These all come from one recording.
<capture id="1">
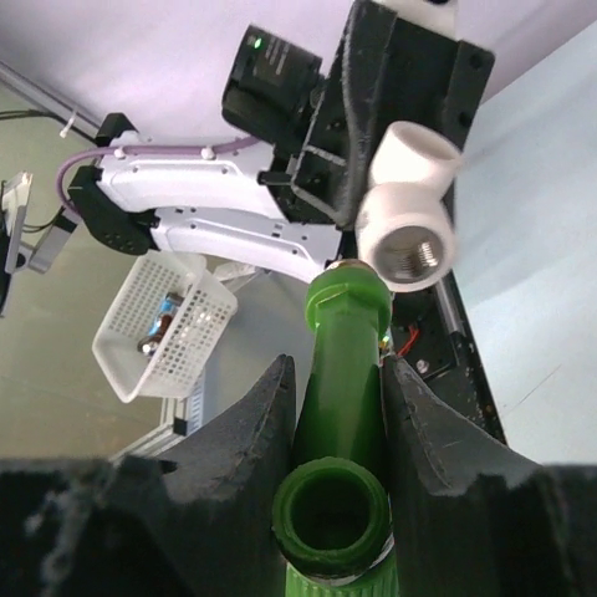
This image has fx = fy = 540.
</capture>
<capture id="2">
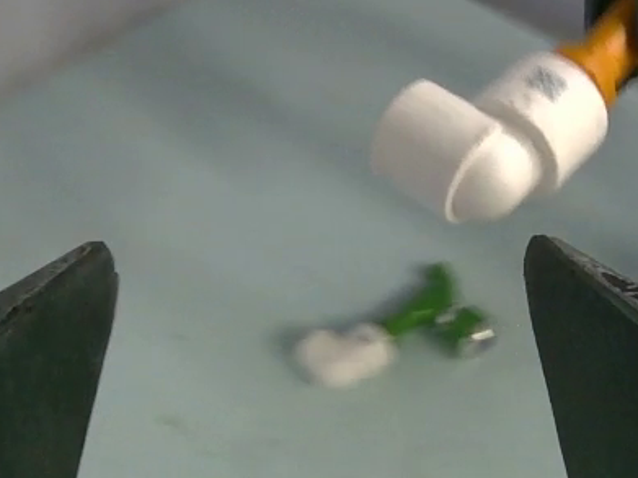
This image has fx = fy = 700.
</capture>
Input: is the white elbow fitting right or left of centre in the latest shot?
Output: Right
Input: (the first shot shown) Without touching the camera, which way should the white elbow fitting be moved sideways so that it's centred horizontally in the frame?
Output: Left
